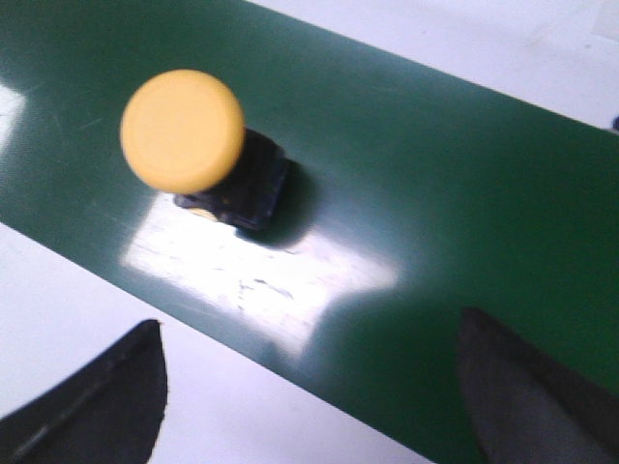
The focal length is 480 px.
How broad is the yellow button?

Approximately 3.6 centimetres.

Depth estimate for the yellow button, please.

Roughly 13.3 centimetres.

